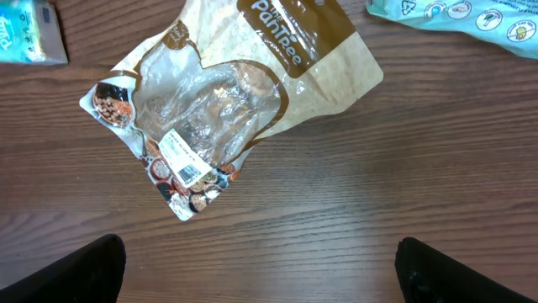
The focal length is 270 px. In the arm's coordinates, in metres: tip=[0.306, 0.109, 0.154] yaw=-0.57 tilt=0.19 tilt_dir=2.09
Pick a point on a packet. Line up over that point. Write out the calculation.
Packet: at (256, 66)
Spot straight below the gripper: (297, 129)
Error right in the image ≈ -0.031 m
Error up in the image ≈ 0.056 m
Image right, in the arm's axes = (cos(yaw), sin(yaw)) = (cos(-0.57), sin(-0.57)) = (0.842, -0.540)
Image up, in the arm's axes = (-sin(yaw), cos(yaw)) = (0.540, 0.842)
Move = error right × image right + error up × image up = -0.031 × (0.842, -0.540) + 0.056 × (0.540, 0.842) = (0.004, 0.064) m
Goal = tip + move = (0.306, 0.109) + (0.004, 0.064) = (0.310, 0.173) m
Distance to move = √(0.004² + 0.064²) = 0.064 m
Lined up to begin with (within 0.02 m)? 0.064 ≥ 0.02, so no
